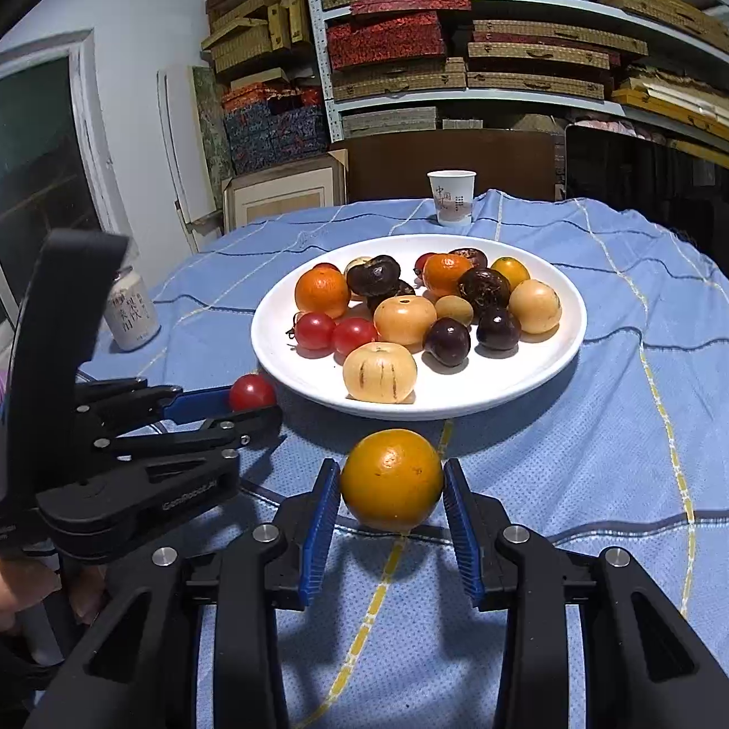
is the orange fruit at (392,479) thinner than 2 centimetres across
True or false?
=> False.
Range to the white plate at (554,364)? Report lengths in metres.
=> 0.180 metres.
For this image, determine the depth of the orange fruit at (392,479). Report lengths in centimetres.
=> 10.9 centimetres.
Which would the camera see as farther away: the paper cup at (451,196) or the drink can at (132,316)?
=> The paper cup.
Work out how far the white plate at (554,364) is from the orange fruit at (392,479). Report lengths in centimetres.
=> 12.3 centimetres.
